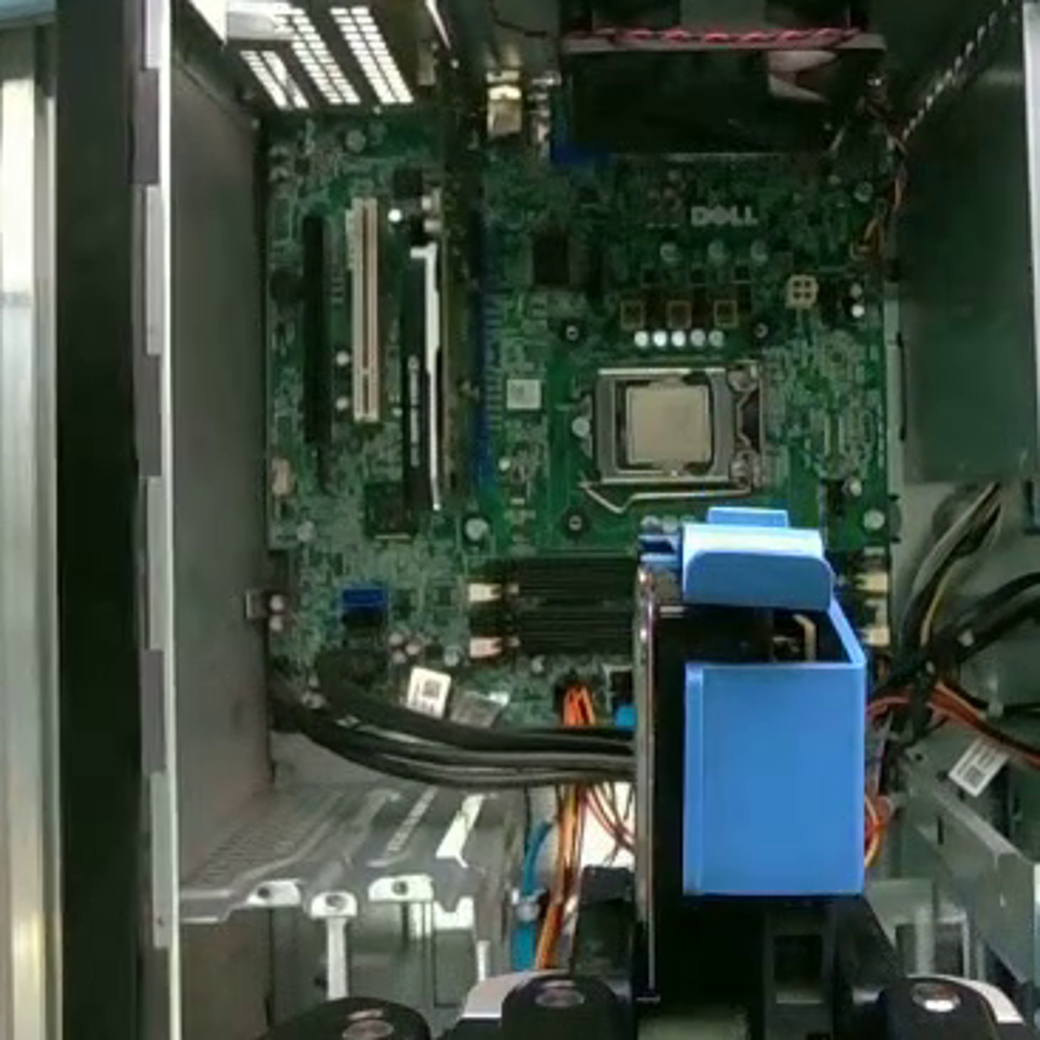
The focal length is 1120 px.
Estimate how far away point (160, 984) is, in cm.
28.2
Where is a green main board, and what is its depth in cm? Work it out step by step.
Location: (726, 267)
Edge pixels: (267, 415), (884, 406)
Size in the image = sqrt((884 - 267)^2 + (415 - 406)^2) = 617 px
Real size: about 24.3 cm
Depth = focal length * real size / size in the image = 1120 * 24.3 / 617 = 44.1 cm
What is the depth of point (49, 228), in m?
0.455
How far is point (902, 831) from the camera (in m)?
0.414
